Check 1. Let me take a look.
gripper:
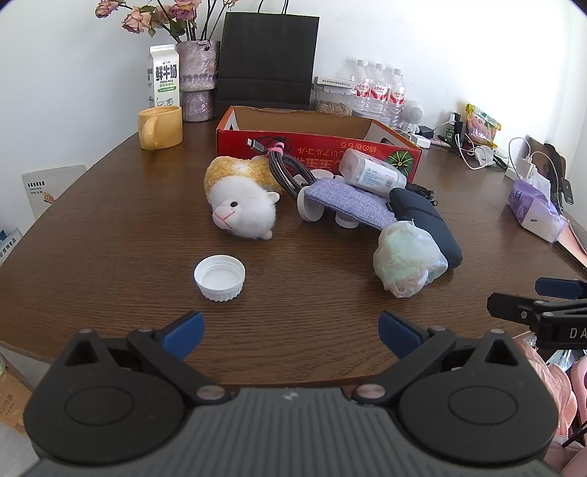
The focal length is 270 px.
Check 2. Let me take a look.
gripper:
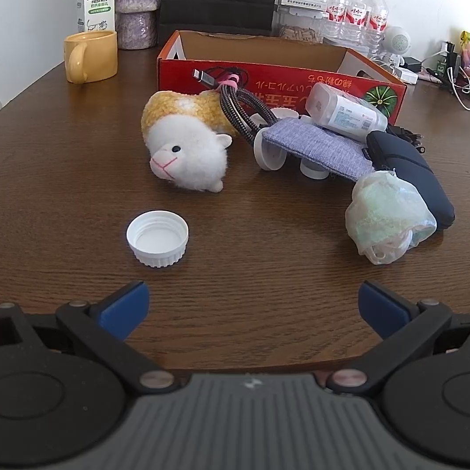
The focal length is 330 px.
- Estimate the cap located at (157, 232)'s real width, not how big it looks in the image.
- I'd put it at 0.041 m.
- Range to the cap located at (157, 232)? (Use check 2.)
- Its depth is about 0.212 m.
